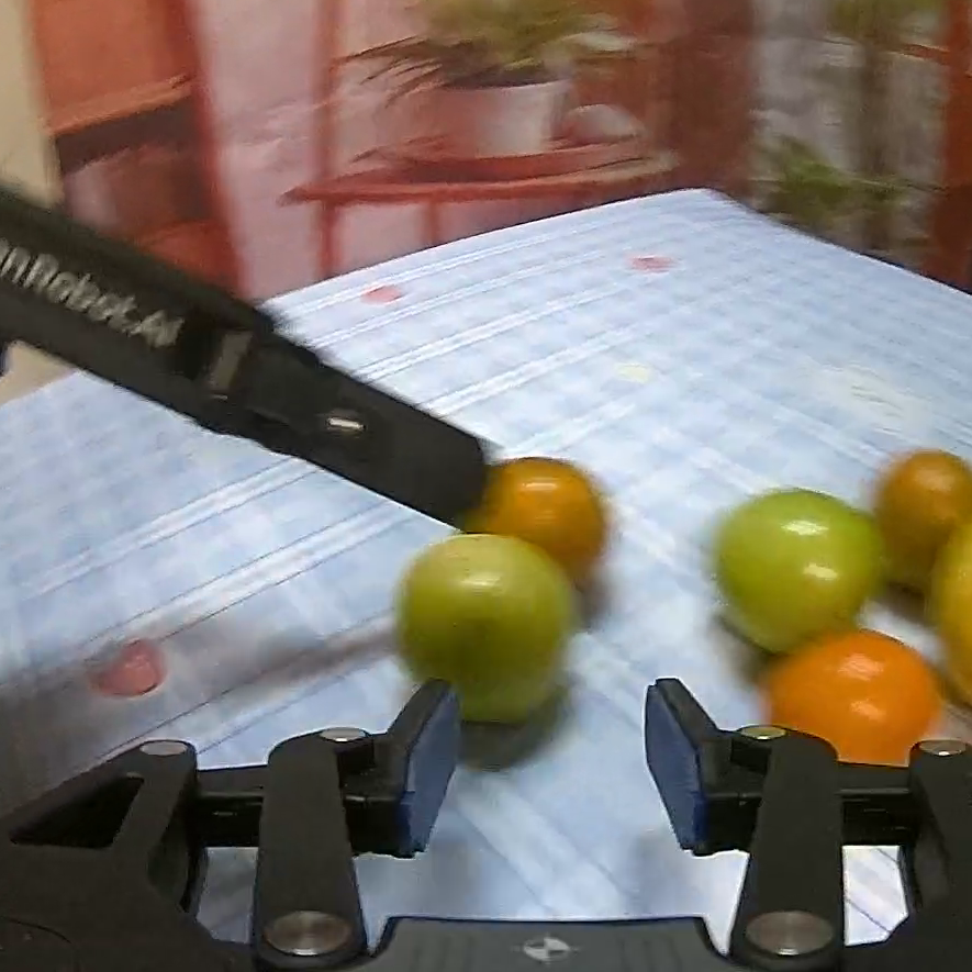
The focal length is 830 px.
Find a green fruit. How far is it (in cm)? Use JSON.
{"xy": [793, 560], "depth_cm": 19.6}
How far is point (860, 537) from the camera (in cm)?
19.8
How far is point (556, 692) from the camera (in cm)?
20.9
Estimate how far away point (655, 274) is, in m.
0.46
